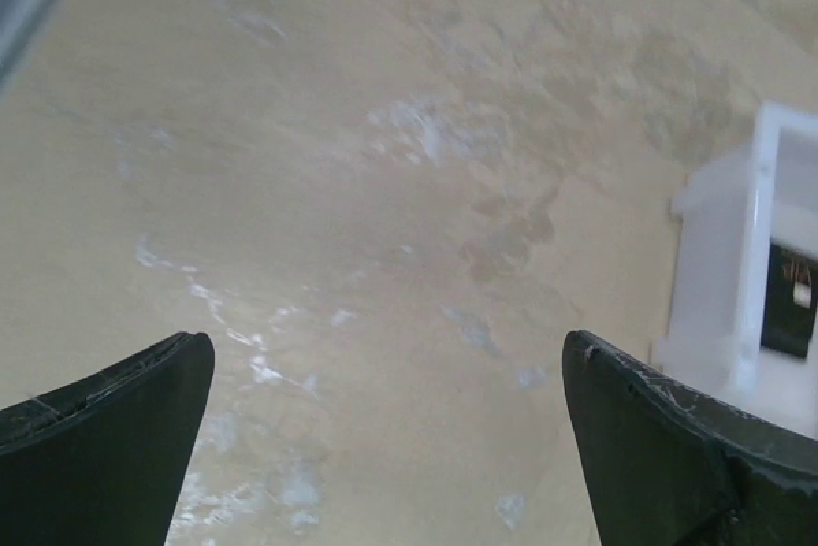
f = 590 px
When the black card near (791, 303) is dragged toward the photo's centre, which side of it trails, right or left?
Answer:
right
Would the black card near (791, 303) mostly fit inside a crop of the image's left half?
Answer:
no
